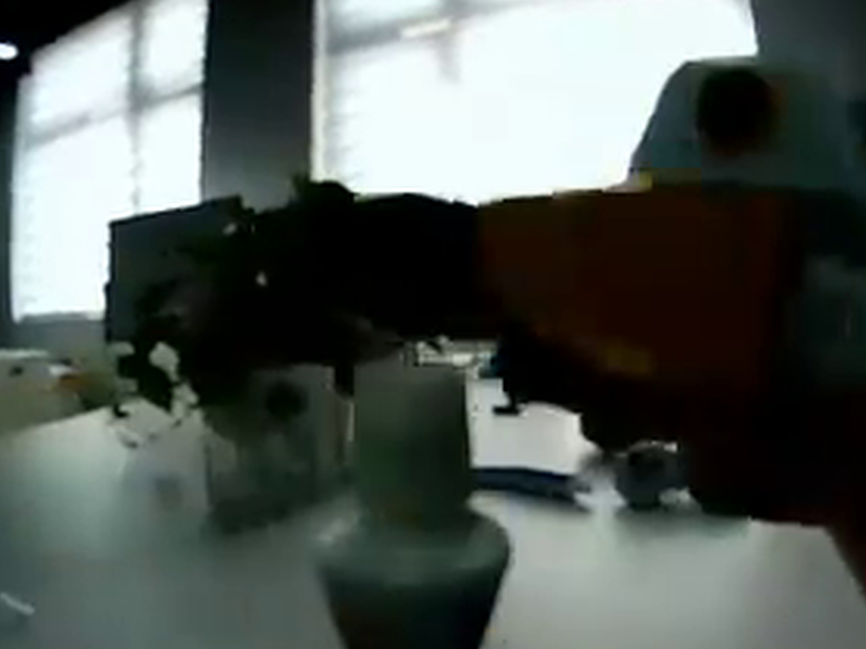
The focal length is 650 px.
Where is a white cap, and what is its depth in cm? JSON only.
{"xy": [414, 439], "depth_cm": 7.8}
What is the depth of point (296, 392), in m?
0.64
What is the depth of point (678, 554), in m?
0.49
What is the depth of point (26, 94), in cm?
330.8
